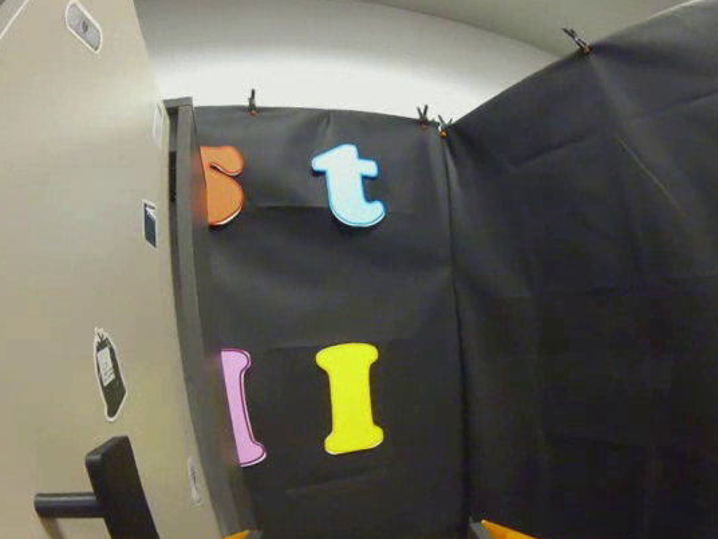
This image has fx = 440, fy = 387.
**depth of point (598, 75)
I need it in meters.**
Point (598, 75) sits about 0.320 meters away.

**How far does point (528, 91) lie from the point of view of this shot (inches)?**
16.2 inches from the camera.

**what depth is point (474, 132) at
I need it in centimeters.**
It's about 51.6 centimeters away.

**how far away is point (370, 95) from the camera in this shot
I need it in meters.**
It's 0.593 meters away.

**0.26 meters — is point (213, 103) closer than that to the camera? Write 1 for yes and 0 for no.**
0

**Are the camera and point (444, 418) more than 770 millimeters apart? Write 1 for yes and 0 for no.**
0

